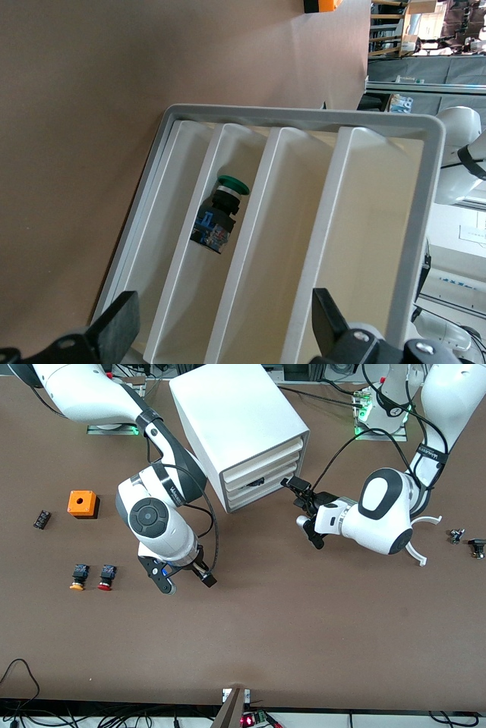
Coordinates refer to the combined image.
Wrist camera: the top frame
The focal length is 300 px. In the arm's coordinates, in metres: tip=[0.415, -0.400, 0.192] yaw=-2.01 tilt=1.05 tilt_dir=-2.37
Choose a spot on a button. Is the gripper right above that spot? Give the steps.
Button: pixel (219, 214)
Going straight down, the gripper lands at: (44, 212)
Error right in the image ≈ 0.112 m
Error up in the image ≈ -0.025 m
Image right, in the arm's axes = (cos(yaw), sin(yaw)) = (cos(-2.01), sin(-2.01)) = (-0.425, -0.905)
Image up, in the arm's axes = (-sin(yaw), cos(yaw)) = (0.905, -0.425)
Move = error right × image right + error up × image up = 0.112 × (-0.425, -0.905) + (-0.025) × (0.905, -0.425) = (-0.070, -0.091) m
New position = tip + move = (0.415, -0.400) + (-0.070, -0.091) = (0.345, -0.491) m
Distance to move = √((-0.070)² + (-0.091)²) = 0.115 m
Lined up (within 0.02 m)? 0.115 ≥ 0.02, so no
